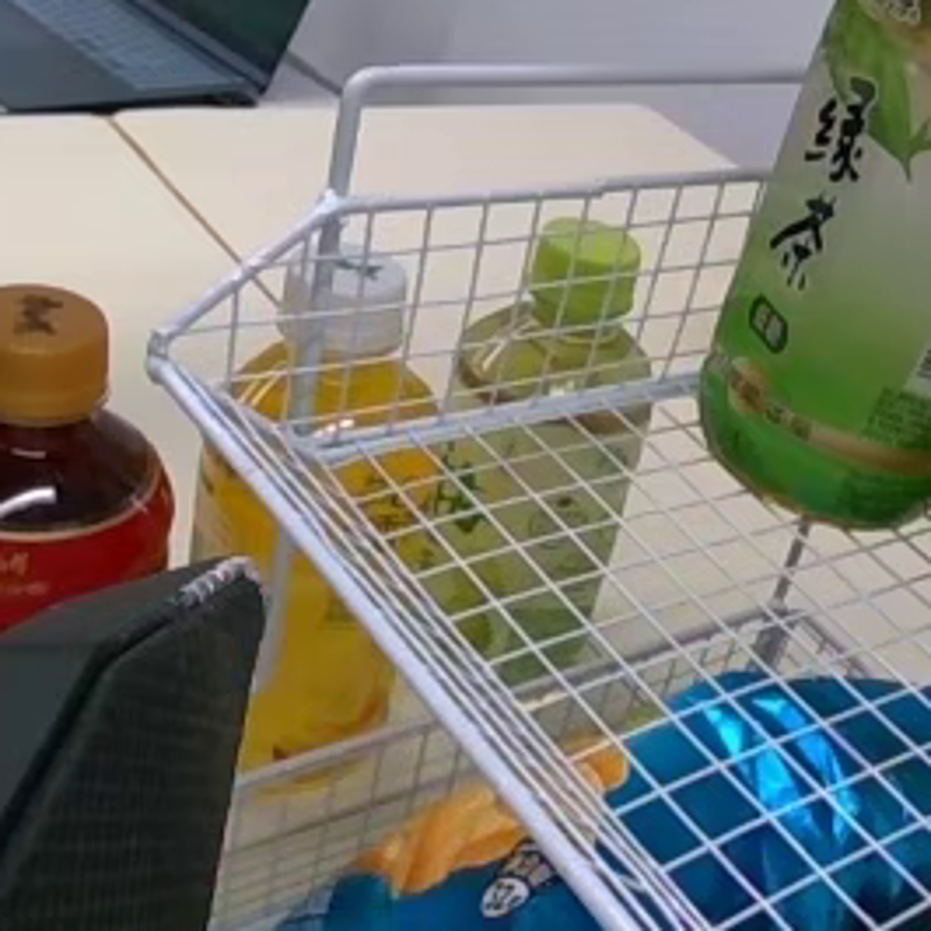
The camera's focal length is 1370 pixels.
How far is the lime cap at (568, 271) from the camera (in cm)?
37.9
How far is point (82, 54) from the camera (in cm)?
113.0
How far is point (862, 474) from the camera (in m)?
0.29
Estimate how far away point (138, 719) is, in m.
0.08
